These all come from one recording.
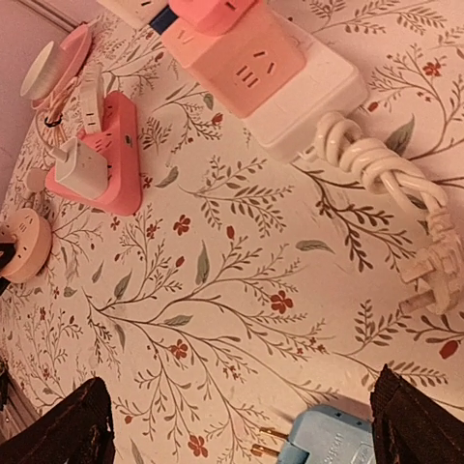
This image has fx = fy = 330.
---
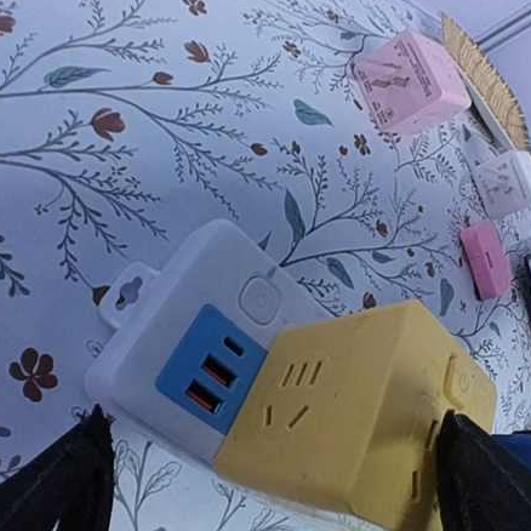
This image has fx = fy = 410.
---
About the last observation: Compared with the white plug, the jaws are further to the right in the image.
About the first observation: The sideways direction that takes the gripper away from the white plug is right.
